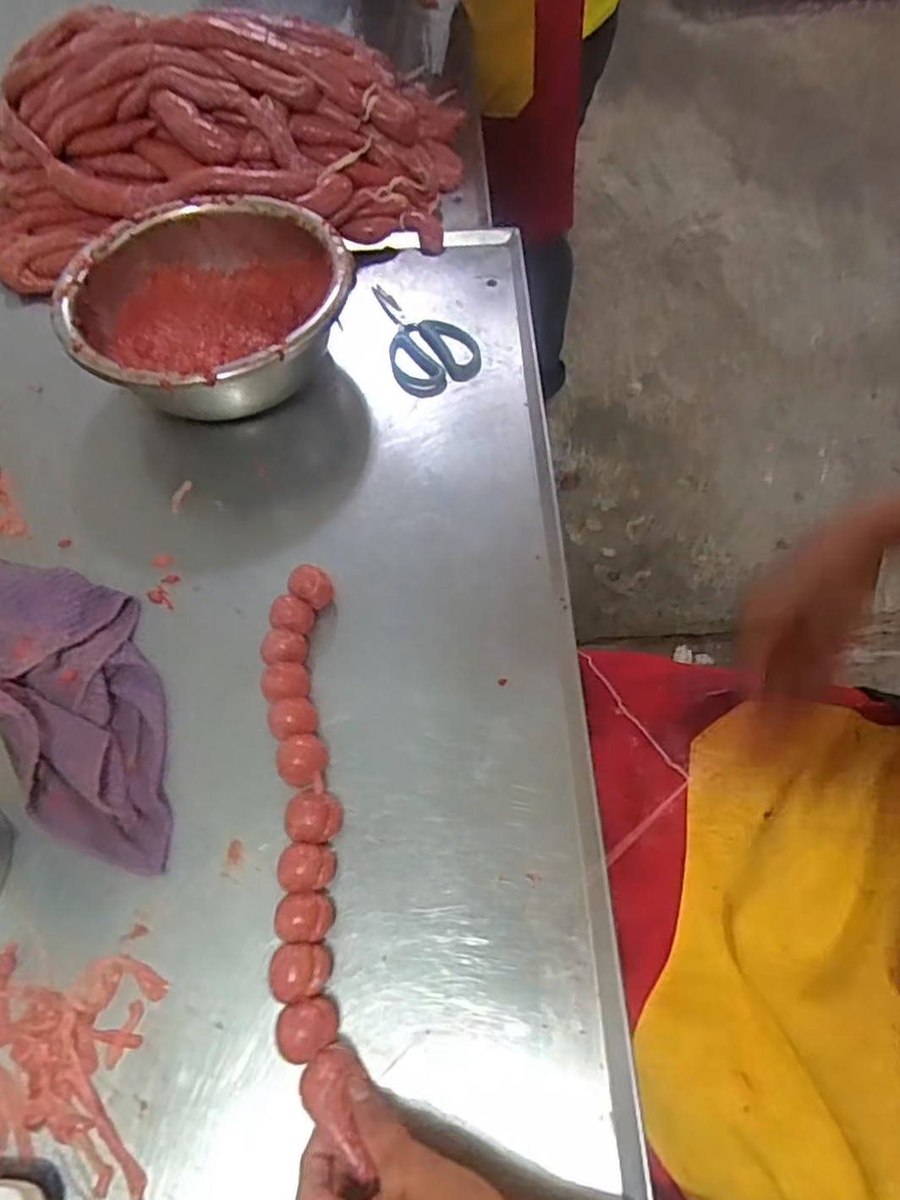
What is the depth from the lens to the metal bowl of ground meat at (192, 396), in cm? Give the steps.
Opposite edges: (52, 293), (350, 293)
True size parallel to the image plane: about 32.0 cm
Size in pixels = 350 - 52 = 298 px
Focal length: about 650 px
Depth = focal length * true size / size in pixels = 650 * 32.0 / 298 = 69.8 cm
